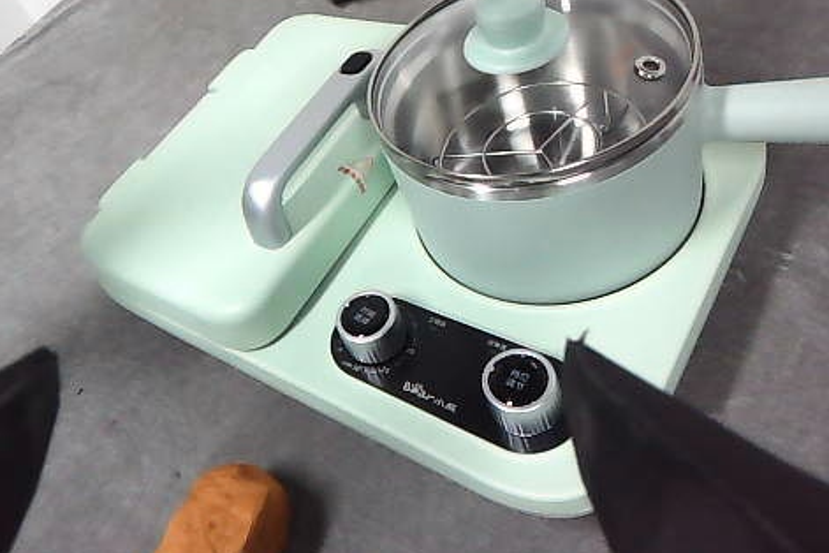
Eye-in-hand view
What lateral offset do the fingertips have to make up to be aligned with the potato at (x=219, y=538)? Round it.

Something like 4 cm left.

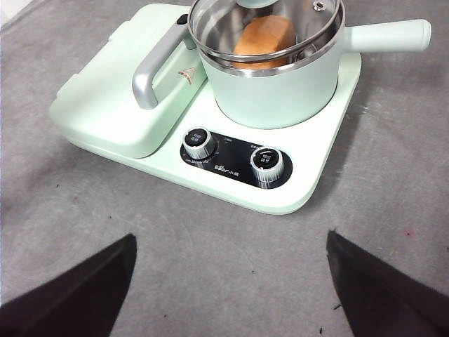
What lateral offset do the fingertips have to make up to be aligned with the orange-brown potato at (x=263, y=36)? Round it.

Something like 3 cm right.

